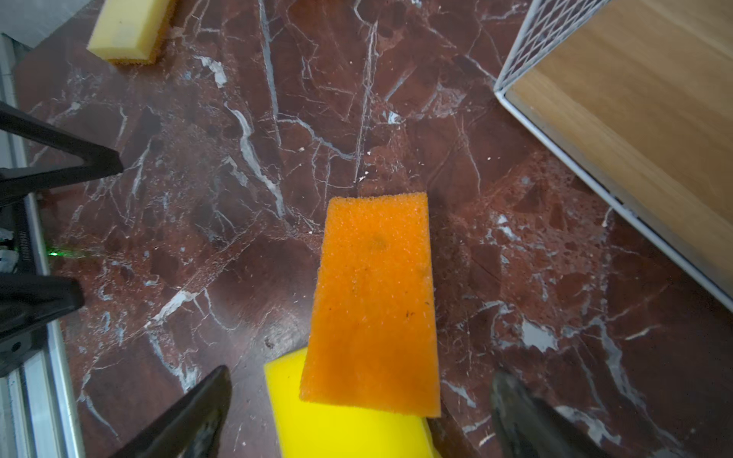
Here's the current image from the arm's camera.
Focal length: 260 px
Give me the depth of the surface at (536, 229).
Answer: Roughly 17.1 centimetres from the viewpoint.
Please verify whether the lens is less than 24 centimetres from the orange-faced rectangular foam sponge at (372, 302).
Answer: yes
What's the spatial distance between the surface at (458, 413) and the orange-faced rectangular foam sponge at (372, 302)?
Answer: Looks like 8.9 centimetres.
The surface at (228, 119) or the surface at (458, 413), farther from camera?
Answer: I'd go with the surface at (228, 119).
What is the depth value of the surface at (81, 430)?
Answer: Around 21.1 centimetres.
